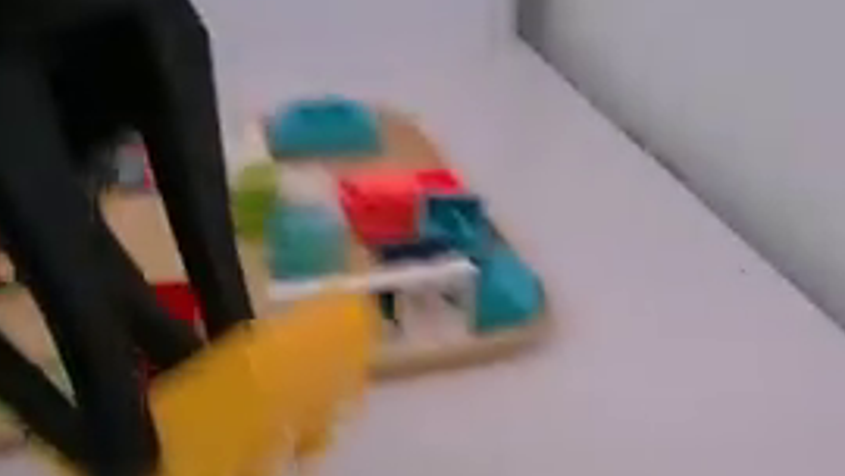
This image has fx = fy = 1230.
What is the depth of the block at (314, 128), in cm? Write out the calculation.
True size: about 6.1 cm
Opposite edges: (270, 128), (377, 128)
Size in pixels = 377 - 270 = 107 px
Distance = focal length * true size / size in pixels = 1230 * 6.1 / 107 = 70.1 cm
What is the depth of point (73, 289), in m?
0.205
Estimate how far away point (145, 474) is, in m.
0.218
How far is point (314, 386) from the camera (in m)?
0.209
